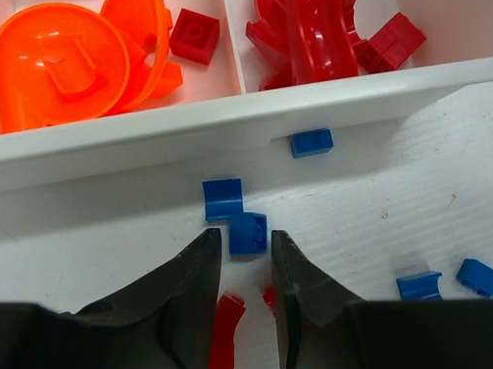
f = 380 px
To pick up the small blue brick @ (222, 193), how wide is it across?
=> 15 millimeters
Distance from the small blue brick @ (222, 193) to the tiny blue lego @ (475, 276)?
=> 110 millimeters
